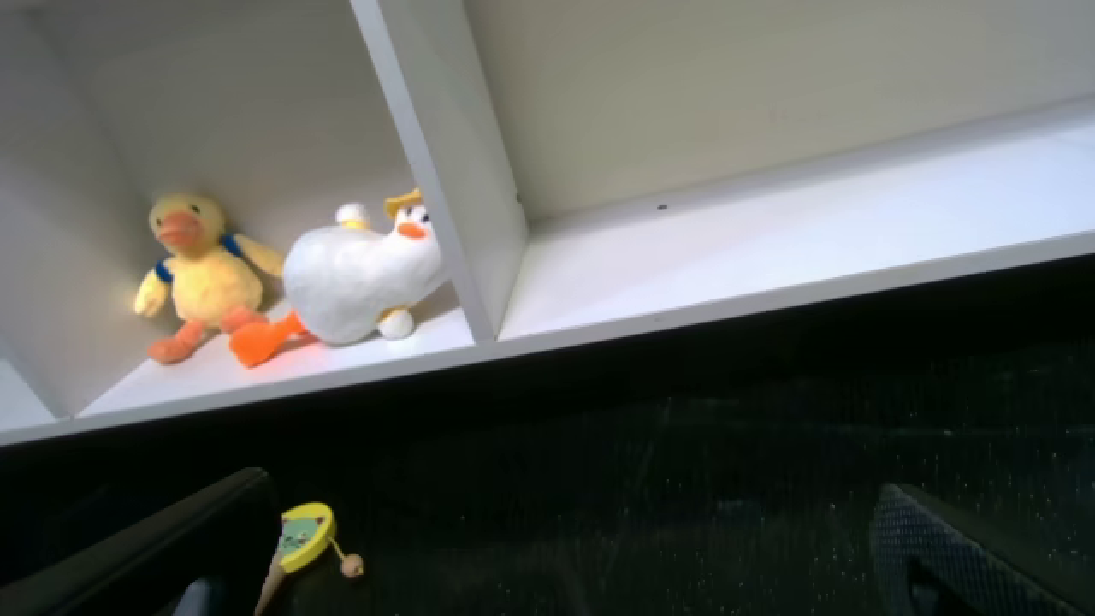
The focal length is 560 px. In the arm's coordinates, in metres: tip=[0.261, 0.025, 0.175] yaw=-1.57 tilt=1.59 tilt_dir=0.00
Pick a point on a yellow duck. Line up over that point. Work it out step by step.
Yellow duck: at (214, 284)
Spot straight below the gripper: below the picture
Error right in the picture: about -0.283 m
Error up in the picture: about 0.315 m
Picture right, in the arm's axes = (cos(yaw), sin(yaw)) = (cos(-1.57), sin(-1.57)) = (0.001, -1.000)
Picture up, in the arm's axes = (-sin(yaw), cos(yaw)) = (1.000, 0.001)
Move = error right * picture right + error up * picture up = -0.283 * (0.001, -1.000) + 0.315 * (1.000, 0.001) = (0.315, 0.283) m
New position = tip + move = (0.261, 0.025) + (0.315, 0.283) = (0.576, 0.308) m
Length of the move = sqrt(0.315^2 + 0.283^2) = 0.423 m
Already lined up (within 0.02 m)? 0.423 >= 0.02, so no
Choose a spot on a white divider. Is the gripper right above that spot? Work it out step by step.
White divider: at (416, 31)
Spot straight below the gripper: below the picture
Error right in the picture: about -0.052 m
Error up in the picture: about 0.257 m
Picture right, in the arm's axes = (cos(yaw), sin(yaw)) = (cos(-1.57), sin(-1.57)) = (0.001, -1.000)
Picture up, in the arm's axes = (-sin(yaw), cos(yaw)) = (1.000, 0.001)
Move = error right * picture right + error up * picture up = -0.052 * (0.001, -1.000) + 0.257 * (1.000, 0.001) = (0.257, 0.052) m
New position = tip + move = (0.261, 0.025) + (0.257, 0.052) = (0.518, 0.077) m
Length of the move = sqrt(0.257^2 + 0.052^2) = 0.262 m
Lined up (within 0.02 m)? 0.262 >= 0.02, so no
